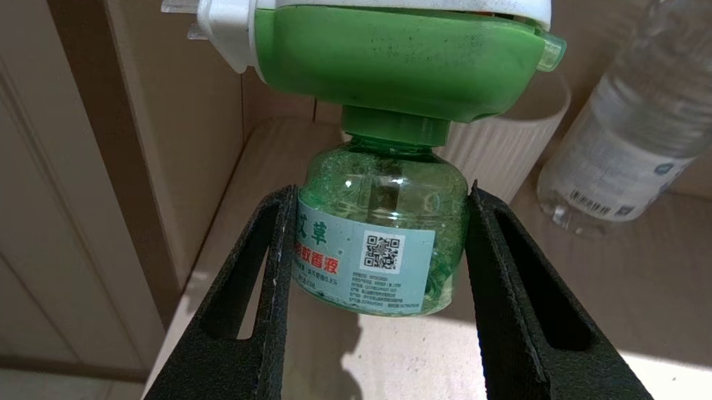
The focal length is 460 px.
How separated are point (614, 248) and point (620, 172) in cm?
6.8

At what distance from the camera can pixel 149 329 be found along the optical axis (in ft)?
2.551

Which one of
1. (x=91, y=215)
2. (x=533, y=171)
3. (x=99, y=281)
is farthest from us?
(x=99, y=281)

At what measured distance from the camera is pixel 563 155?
0.299 metres

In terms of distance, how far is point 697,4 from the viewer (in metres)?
0.222

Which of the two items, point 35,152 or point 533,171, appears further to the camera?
point 35,152

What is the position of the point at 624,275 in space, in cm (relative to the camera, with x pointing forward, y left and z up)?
(30.2, -17.6, -4.9)

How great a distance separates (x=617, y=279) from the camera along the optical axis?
0.981ft

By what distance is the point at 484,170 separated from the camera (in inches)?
10.28

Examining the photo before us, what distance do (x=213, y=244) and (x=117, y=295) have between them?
0.524 m

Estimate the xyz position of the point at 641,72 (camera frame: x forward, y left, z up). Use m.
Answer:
(0.249, -0.152, 0.067)

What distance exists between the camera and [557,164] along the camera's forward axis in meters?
0.306

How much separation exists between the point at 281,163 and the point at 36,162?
329 millimetres

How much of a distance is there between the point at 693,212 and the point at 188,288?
1.199 feet

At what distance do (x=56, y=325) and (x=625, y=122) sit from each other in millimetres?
897

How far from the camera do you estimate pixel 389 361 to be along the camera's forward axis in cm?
24.0

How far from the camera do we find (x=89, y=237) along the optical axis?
0.579m

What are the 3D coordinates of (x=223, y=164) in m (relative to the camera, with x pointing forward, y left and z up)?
(0.288, 0.084, 0.022)

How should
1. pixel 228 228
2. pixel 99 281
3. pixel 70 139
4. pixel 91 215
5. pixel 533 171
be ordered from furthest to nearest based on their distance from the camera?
pixel 99 281 → pixel 91 215 → pixel 70 139 → pixel 533 171 → pixel 228 228

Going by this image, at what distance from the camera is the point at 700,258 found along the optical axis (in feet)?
1.054

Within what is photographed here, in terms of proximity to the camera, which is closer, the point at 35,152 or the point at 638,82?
the point at 638,82

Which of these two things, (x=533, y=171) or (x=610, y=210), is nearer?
(x=610, y=210)

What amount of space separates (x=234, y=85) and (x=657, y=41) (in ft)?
0.770
